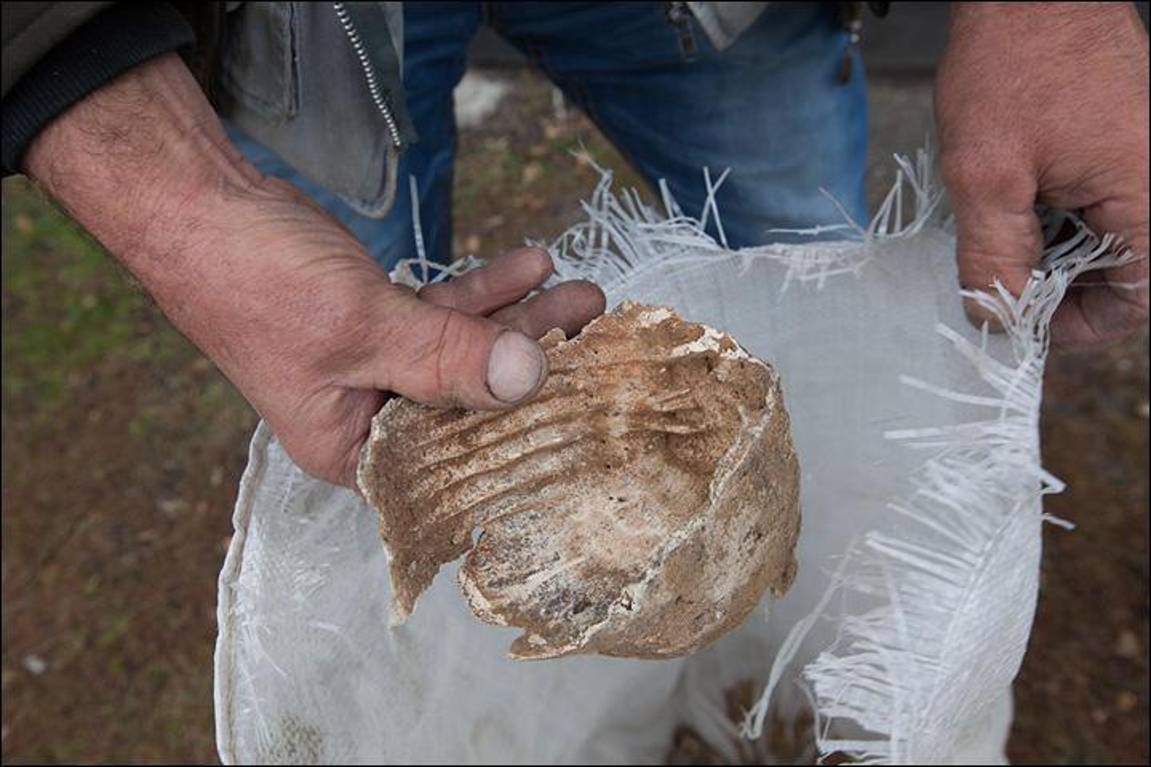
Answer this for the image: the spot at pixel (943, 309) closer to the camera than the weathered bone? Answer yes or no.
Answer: No.
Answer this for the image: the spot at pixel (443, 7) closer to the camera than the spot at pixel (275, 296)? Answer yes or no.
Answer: No.
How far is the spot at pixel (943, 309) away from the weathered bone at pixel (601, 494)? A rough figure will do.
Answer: Around 196 millimetres.
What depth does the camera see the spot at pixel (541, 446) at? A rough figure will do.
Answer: Around 437 millimetres.
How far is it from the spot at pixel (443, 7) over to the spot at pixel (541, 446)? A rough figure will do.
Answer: Around 243 millimetres.
